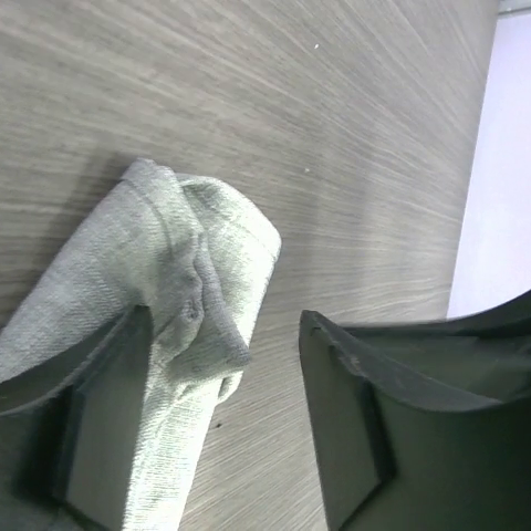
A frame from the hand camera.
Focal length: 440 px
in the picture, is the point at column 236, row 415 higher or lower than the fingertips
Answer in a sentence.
In the picture, the point at column 236, row 415 appears lower than the fingertips.

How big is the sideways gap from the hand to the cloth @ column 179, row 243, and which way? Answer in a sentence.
It's 0.015 metres left.

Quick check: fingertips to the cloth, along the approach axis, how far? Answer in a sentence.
It's 0.018 metres.

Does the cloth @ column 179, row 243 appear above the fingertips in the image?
Yes.

